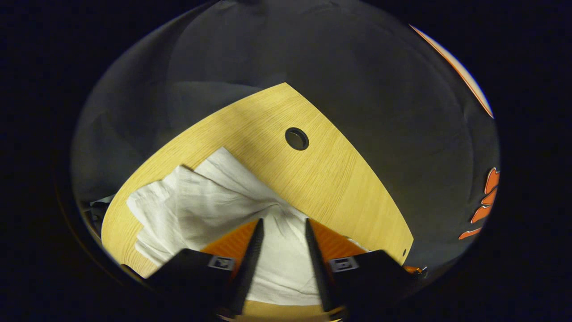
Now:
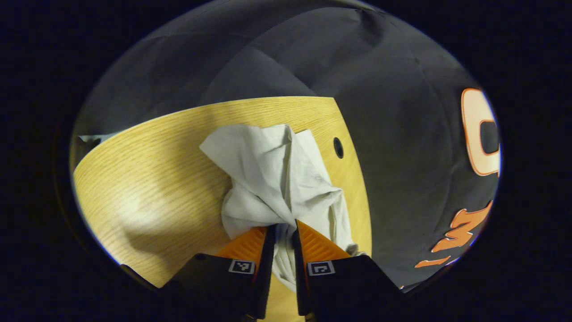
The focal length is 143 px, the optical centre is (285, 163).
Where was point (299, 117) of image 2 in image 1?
[218, 134]
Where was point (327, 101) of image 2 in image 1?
[273, 91]
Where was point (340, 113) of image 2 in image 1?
[299, 95]
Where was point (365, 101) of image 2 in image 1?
[311, 70]
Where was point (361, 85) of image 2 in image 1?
[294, 55]
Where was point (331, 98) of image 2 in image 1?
[282, 84]
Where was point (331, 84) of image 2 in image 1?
[268, 71]
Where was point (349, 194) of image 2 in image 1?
[337, 186]
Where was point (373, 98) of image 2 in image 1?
[317, 62]
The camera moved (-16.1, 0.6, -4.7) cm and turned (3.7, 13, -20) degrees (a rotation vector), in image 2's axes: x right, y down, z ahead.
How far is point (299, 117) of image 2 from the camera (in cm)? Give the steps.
Match in image 1: (218, 134)
Lens distortion: too large to triangulate
Depth by eye ≈ 24.3 cm
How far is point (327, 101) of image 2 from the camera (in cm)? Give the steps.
Match in image 1: (273, 91)
Lens distortion: too large to triangulate
Depth by eye ≈ 37.1 cm
